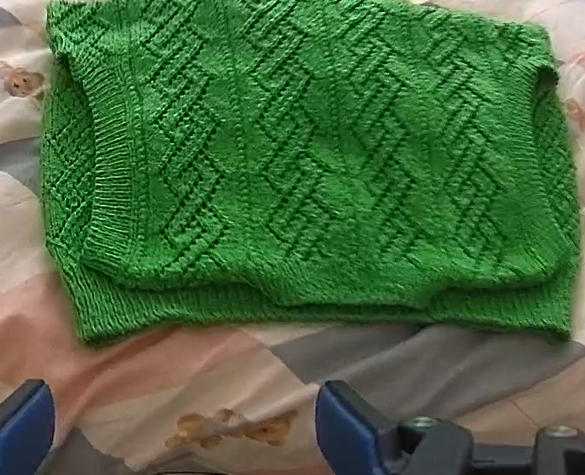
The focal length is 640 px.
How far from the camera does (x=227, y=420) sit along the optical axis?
37.6 cm

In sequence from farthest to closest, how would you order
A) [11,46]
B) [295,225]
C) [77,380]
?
[11,46] → [295,225] → [77,380]

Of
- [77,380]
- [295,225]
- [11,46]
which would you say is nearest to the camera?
[77,380]

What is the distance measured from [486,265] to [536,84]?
181 millimetres

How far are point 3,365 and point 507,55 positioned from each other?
45.6 centimetres

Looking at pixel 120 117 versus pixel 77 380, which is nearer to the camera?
pixel 77 380

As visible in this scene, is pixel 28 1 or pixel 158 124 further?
pixel 28 1

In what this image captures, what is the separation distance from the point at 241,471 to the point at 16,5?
0.422 metres

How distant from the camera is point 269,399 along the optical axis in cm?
38.0

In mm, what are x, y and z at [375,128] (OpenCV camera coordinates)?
(60, -76, 445)

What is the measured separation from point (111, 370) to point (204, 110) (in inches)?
7.31

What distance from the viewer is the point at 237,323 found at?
0.386 m

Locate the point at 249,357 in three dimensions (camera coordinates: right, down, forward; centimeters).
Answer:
(-2.5, 7.2, 38.1)

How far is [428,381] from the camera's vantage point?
1.303 feet

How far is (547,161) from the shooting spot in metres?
0.474

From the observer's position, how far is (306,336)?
390 millimetres

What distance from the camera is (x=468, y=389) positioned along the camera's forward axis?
40.1 cm

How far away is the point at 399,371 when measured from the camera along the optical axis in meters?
0.393

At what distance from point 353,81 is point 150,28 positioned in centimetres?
15.6

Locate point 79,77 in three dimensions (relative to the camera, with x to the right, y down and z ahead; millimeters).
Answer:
(-152, -117, 434)

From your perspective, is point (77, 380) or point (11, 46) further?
point (11, 46)

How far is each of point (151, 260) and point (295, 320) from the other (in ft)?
0.316

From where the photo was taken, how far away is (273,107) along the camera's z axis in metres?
0.432
